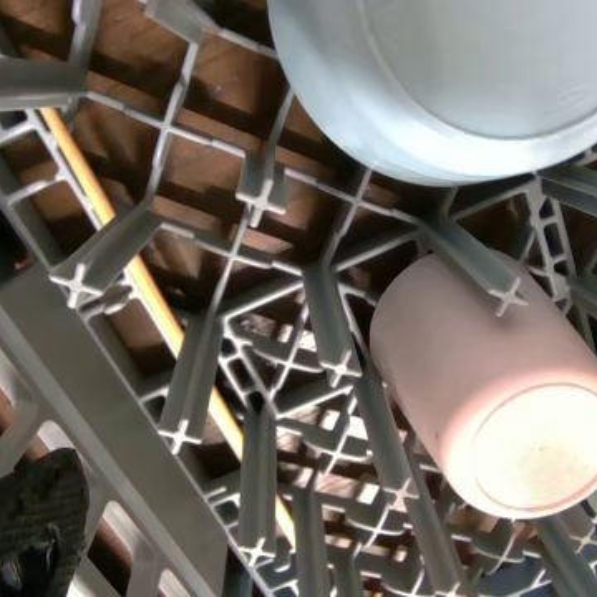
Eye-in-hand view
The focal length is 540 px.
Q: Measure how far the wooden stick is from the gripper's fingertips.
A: 6.0 in
